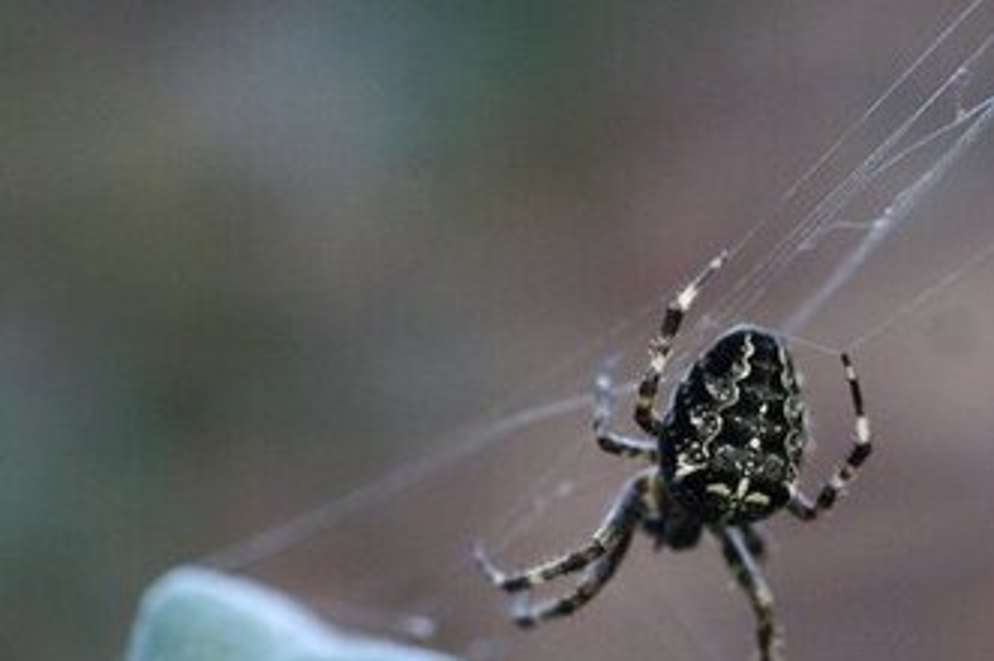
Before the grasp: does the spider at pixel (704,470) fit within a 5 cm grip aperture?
Yep.
